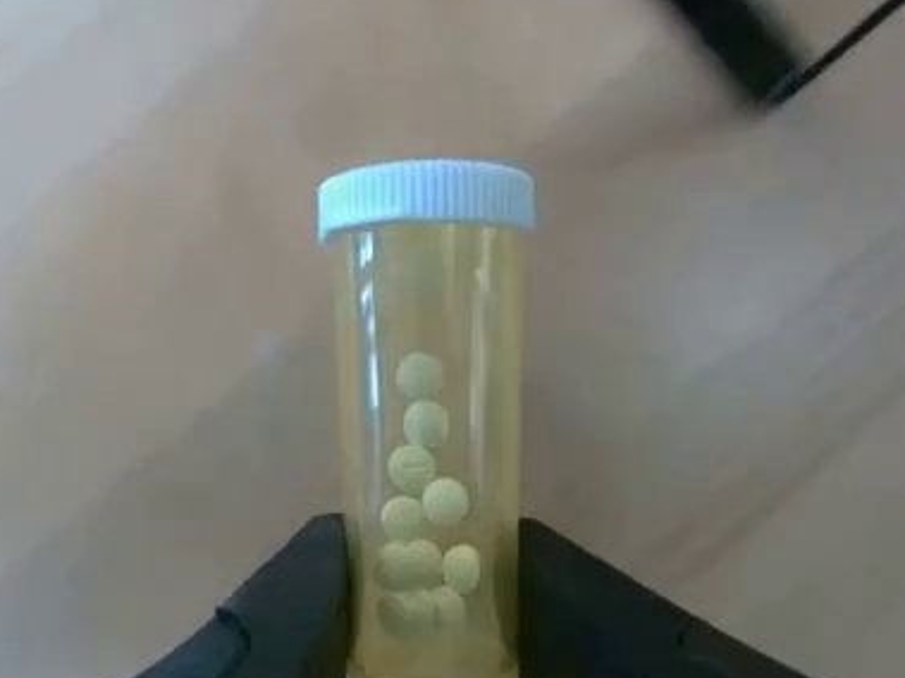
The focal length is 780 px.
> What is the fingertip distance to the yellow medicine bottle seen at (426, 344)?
32 millimetres
